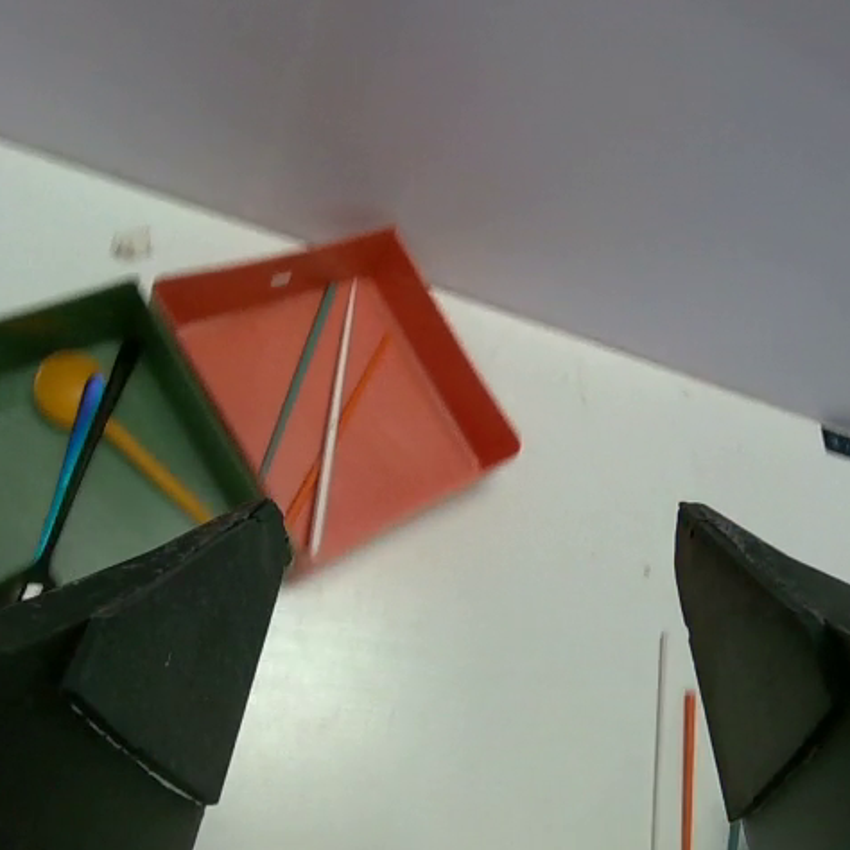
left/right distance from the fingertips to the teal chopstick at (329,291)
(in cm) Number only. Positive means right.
-13.1
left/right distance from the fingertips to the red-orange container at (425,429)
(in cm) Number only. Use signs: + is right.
-5.5
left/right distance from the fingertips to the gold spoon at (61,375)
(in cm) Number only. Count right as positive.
-26.2
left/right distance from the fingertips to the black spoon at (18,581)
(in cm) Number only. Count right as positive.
-25.2
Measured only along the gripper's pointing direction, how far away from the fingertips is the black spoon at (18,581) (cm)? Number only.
9.2
